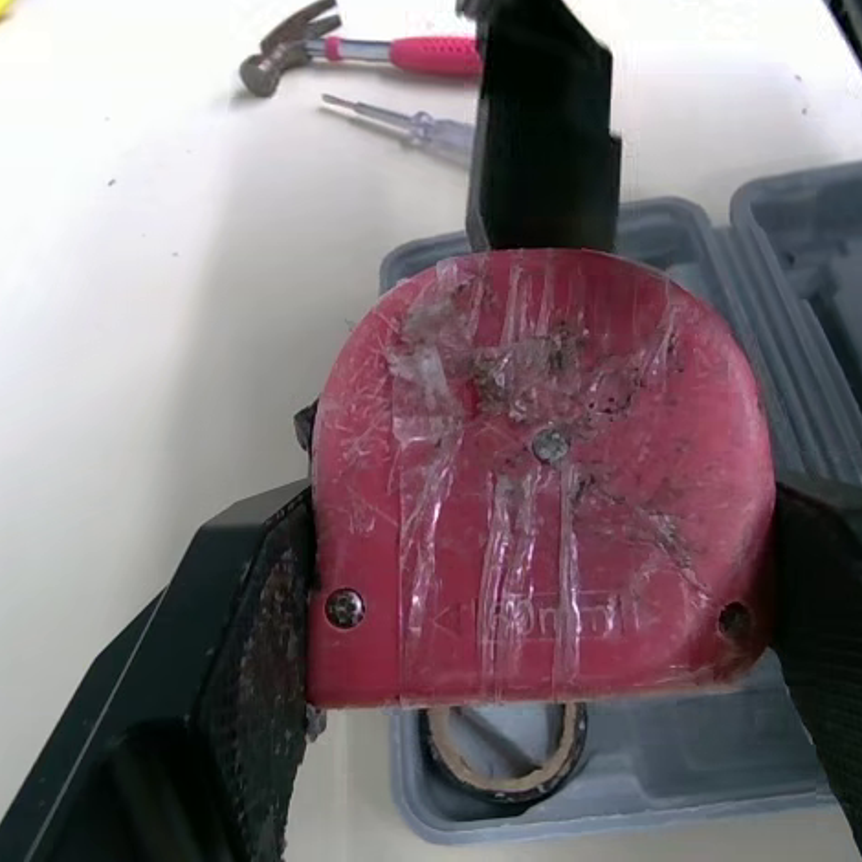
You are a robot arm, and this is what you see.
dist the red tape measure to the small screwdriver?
Looks like 0.294 m.

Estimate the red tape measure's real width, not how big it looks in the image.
Best guess: 0.057 m.

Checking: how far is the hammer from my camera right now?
It's 0.374 m away.

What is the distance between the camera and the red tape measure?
0.088 m from the camera.

